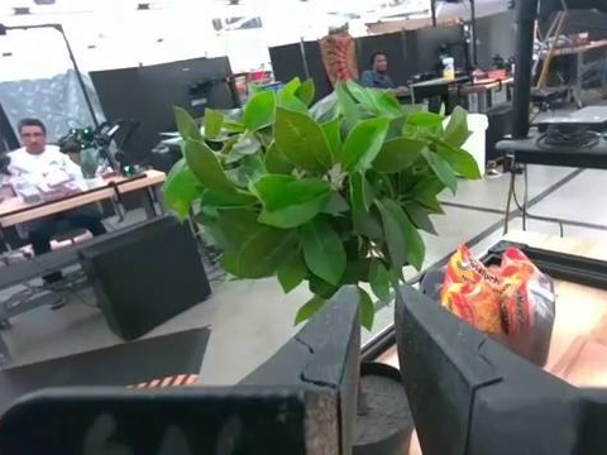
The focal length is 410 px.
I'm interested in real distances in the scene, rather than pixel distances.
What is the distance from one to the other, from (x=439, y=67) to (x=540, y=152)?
3.887 metres

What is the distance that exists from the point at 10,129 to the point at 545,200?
4.109 metres

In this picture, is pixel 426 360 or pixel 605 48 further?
pixel 605 48

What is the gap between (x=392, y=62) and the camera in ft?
15.354

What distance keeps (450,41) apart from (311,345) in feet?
16.619

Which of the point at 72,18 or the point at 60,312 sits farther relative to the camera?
the point at 72,18

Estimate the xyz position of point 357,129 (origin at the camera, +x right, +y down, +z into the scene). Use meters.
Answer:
(0.031, -0.055, 0.229)

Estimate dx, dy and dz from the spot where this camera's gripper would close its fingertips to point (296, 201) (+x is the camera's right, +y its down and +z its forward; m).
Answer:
(-0.023, -0.035, 0.130)

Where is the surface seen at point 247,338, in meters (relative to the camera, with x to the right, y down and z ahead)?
(-0.302, 0.606, 2.271)

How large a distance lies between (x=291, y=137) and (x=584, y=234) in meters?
2.948

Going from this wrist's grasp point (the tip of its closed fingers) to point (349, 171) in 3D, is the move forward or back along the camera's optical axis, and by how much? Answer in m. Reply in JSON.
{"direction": "forward", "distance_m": 0.128}

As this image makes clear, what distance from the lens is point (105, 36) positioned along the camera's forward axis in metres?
3.883

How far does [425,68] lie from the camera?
4.468 meters

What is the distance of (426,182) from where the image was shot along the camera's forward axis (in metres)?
0.307

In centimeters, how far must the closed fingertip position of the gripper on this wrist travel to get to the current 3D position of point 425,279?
57.4

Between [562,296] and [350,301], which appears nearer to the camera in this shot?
[350,301]

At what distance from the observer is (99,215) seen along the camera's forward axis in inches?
115.52

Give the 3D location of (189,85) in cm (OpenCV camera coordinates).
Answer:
(-104.4, -131.1, 388.4)

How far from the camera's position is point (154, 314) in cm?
252.6

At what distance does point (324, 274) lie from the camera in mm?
254

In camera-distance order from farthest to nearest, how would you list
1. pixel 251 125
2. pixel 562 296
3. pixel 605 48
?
pixel 605 48, pixel 562 296, pixel 251 125

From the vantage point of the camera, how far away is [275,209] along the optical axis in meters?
0.235

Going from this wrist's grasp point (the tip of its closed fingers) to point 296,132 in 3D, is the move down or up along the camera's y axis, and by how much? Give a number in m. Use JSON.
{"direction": "up", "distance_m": 0.071}

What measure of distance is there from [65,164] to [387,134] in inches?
100.45

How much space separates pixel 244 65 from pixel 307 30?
91.5 centimetres

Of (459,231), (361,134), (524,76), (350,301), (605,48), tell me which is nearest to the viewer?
(350,301)

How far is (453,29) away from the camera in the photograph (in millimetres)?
4351
